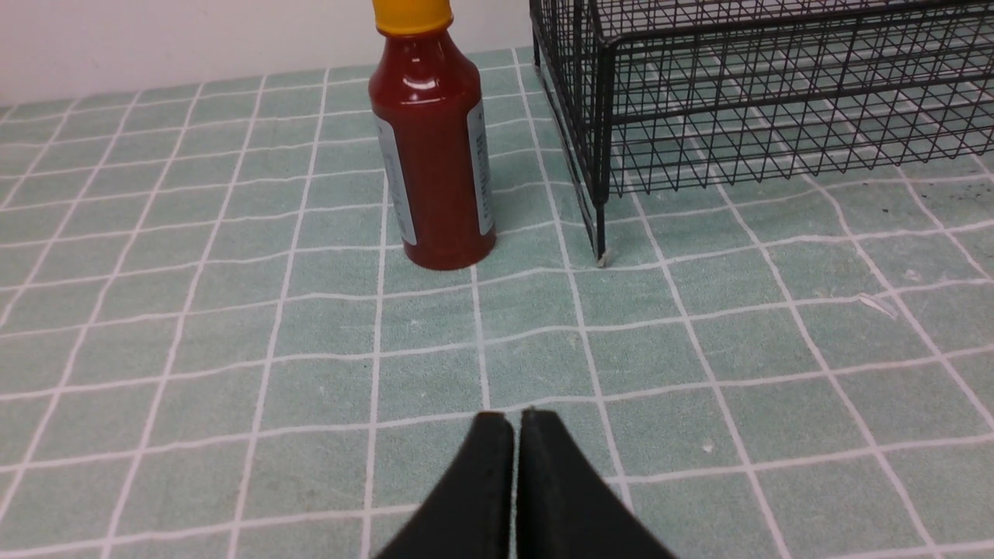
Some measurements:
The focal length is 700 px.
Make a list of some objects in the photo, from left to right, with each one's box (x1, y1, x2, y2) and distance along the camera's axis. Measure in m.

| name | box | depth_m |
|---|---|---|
| red sauce bottle | [369, 0, 496, 270] | 0.302 |
| black wire mesh basket | [530, 0, 994, 259] | 0.481 |

